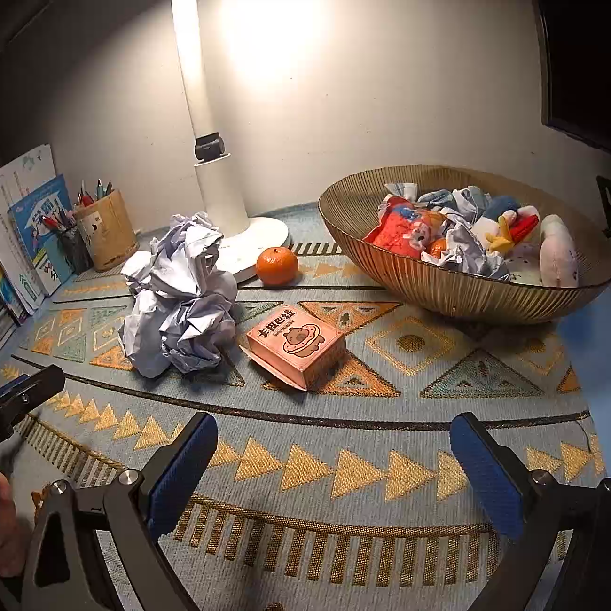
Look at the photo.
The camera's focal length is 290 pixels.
With the camera held level facing north, which way from centre lies the ribbed brown bowl at x=463, y=286, west or east? Answer in JSON.
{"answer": "east"}
In the picture, is moving to the ribbed brown bowl at x=463, y=286 from the centre a move towards or away from the left edge? Answer in JSON.
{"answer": "away from"}
